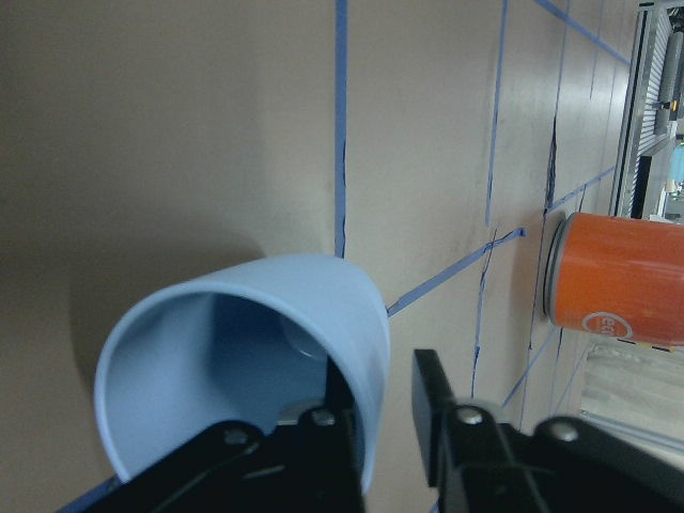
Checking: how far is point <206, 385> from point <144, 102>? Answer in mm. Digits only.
102
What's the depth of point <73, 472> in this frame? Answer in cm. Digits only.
16.6
